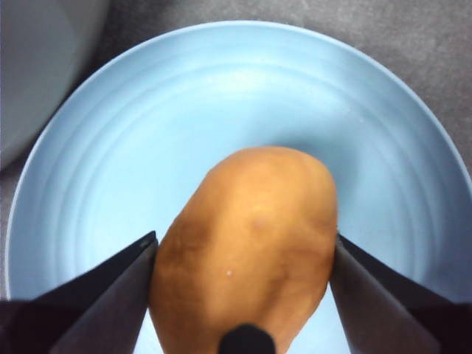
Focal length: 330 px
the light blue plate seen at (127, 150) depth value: 168 mm
